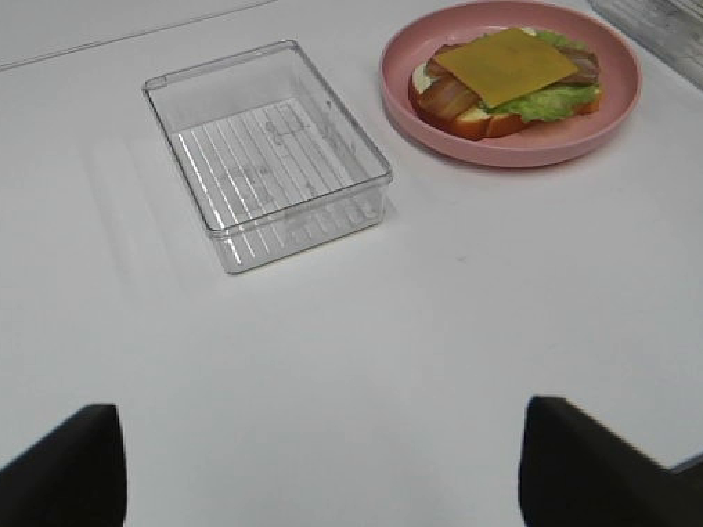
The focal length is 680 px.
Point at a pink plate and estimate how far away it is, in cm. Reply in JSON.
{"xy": [545, 143], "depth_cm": 53.4}
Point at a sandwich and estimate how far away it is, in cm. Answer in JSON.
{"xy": [493, 85], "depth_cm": 54.0}
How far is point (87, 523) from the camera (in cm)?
10.2
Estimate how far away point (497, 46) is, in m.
0.57
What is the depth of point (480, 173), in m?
0.53
